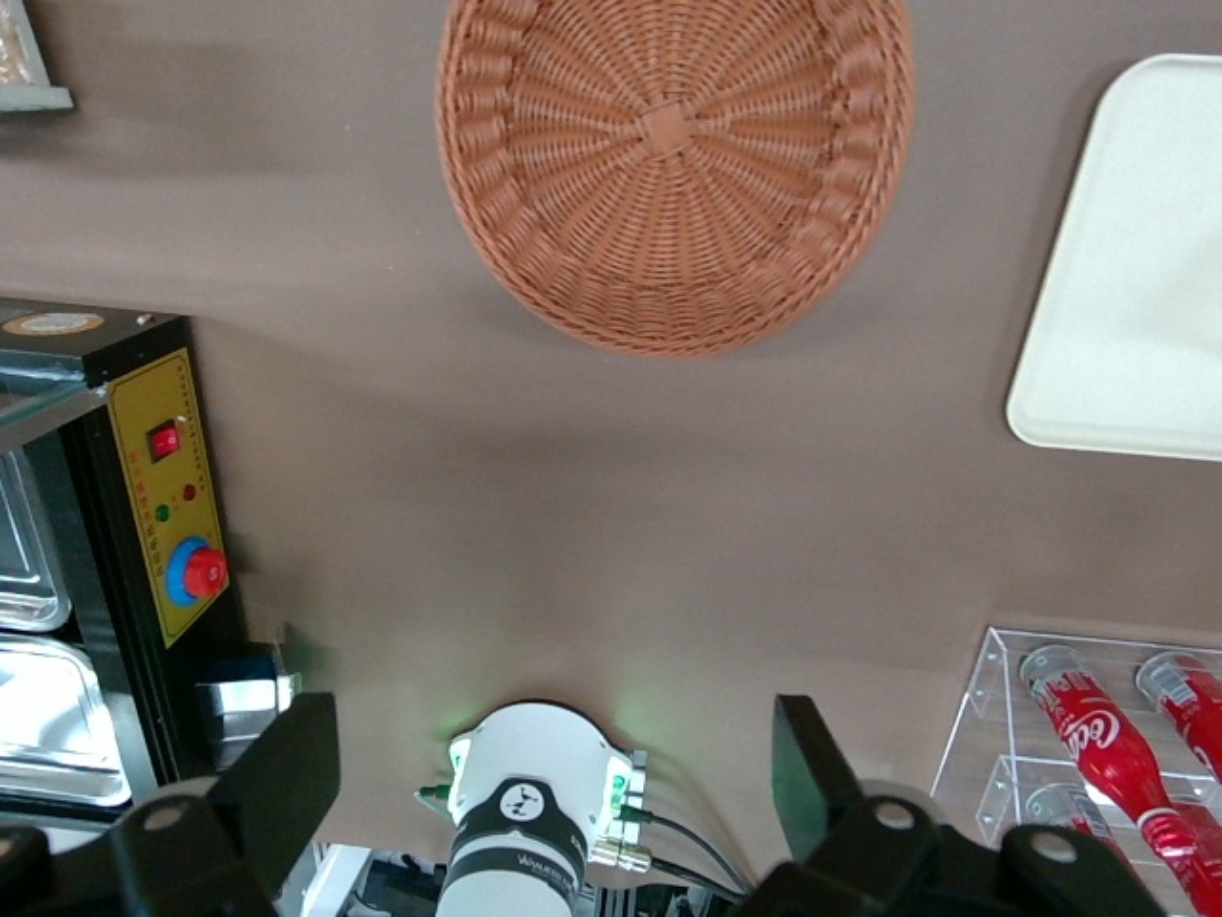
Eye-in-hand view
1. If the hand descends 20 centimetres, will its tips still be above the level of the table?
yes
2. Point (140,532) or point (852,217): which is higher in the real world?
point (140,532)
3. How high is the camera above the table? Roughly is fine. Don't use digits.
fifty-six centimetres
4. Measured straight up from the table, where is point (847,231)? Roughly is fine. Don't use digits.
five centimetres
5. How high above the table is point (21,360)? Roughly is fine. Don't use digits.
twelve centimetres
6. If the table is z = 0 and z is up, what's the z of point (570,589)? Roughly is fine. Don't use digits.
zero centimetres
